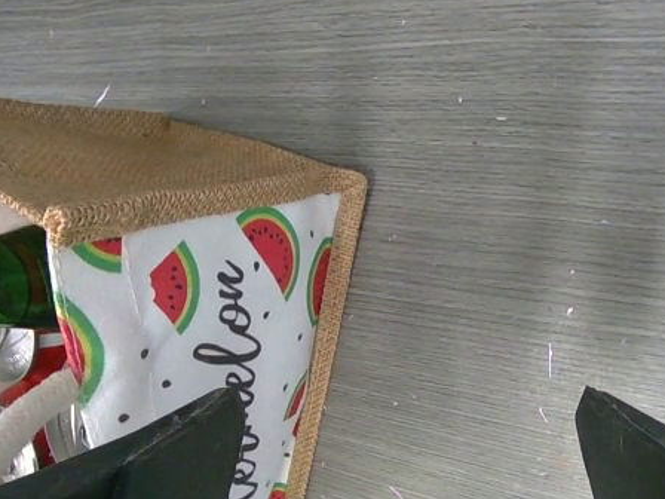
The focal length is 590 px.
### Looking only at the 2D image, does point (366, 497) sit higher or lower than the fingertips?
lower

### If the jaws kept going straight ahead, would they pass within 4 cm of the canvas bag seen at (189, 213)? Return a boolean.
false

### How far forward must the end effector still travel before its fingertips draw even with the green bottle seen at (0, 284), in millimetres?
47 mm

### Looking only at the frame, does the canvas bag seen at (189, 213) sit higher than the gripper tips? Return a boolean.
true

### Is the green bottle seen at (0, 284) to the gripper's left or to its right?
left

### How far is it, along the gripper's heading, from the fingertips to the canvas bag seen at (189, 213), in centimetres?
7.8 cm

